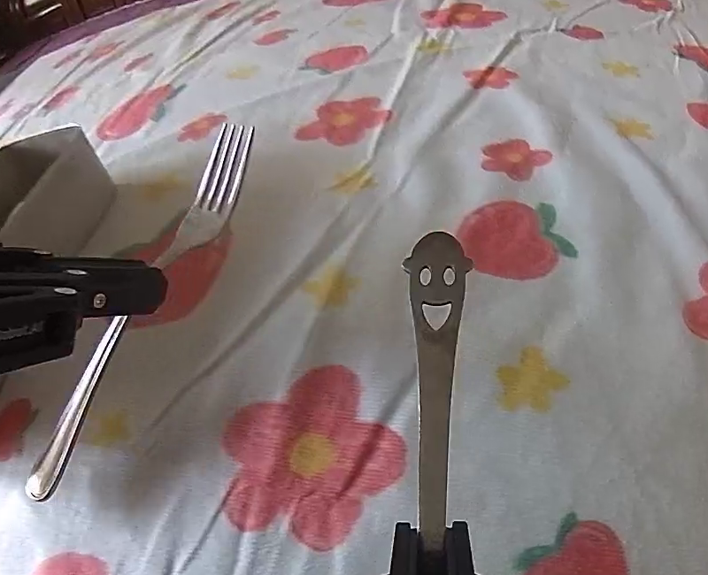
The camera is separated from the spot at x=135, y=448 by 8 inches.
For the spot at x=618, y=206 versus the spot at x=361, y=130, the deeper object is the spot at x=361, y=130.
distance from the spot at x=618, y=206 to the spot at x=135, y=448 is roughly 9 inches
In this image, the depth of the spot at x=389, y=118 is roughly 13 inches.
In this photo, of the spot at x=99, y=517 and the spot at x=173, y=310, the more distant one is the spot at x=173, y=310.
The straight-line distance between the spot at x=173, y=310 and the spot at x=151, y=182 is 5 inches.
Looking through the camera, the spot at x=151, y=182 is about 13 inches away.
